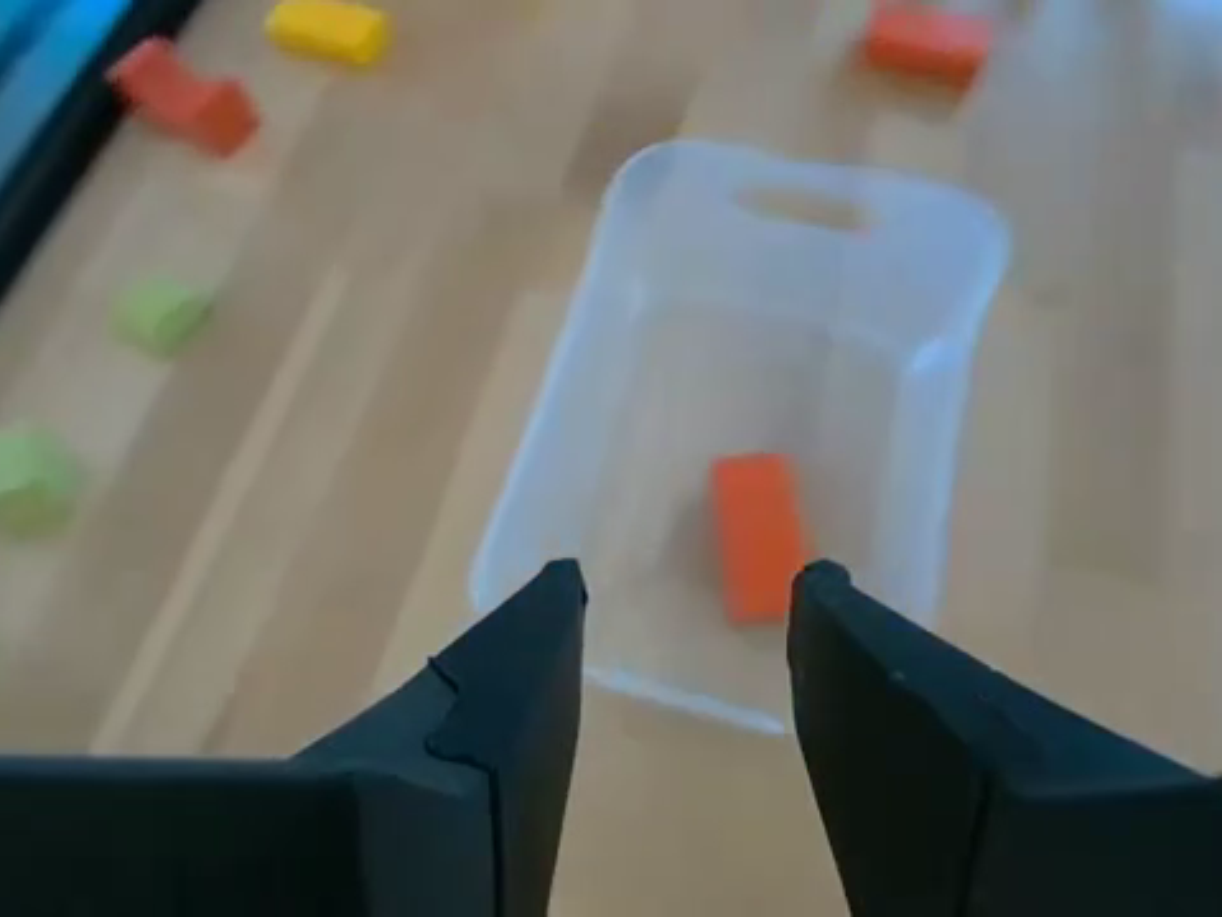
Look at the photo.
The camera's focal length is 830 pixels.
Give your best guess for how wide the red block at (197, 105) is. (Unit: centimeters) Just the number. 3.4
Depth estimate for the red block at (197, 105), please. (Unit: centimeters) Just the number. 40.7
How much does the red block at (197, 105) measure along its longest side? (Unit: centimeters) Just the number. 7.2
